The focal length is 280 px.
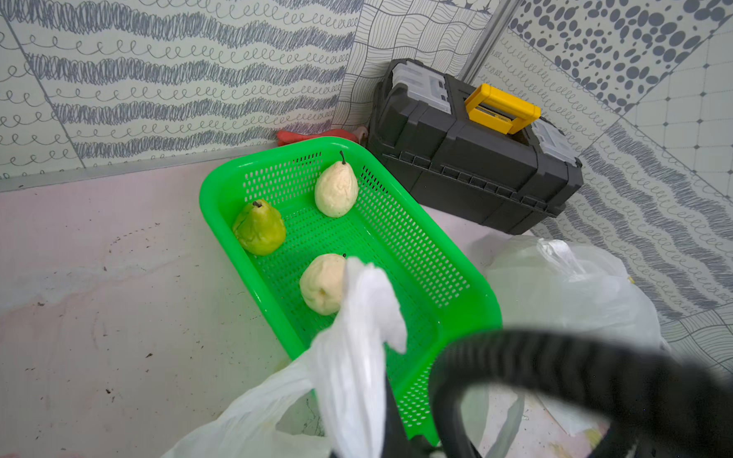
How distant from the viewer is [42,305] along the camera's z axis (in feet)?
0.977

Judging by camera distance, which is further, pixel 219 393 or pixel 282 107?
pixel 282 107

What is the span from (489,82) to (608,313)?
0.584m

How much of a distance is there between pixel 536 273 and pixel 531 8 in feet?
1.844

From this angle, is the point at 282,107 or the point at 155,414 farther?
the point at 282,107

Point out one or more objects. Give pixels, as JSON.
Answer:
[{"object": "white bag handle", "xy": [357, 328]}]

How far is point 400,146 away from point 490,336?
0.436 metres

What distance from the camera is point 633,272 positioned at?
0.592 meters

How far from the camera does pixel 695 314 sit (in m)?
0.534

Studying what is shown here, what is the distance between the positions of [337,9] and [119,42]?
292mm

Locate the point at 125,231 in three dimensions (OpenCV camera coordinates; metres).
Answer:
(-0.310, 0.002, 0.364)

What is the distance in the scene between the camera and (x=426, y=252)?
1.415 feet

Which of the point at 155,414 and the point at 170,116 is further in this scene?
the point at 170,116

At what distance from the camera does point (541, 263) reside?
16.66 inches

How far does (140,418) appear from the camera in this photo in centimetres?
27.6

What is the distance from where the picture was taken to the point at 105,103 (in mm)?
364

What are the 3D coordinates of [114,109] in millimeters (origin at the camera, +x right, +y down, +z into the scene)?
(-333, -149, 374)

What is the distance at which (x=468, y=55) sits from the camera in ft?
2.306
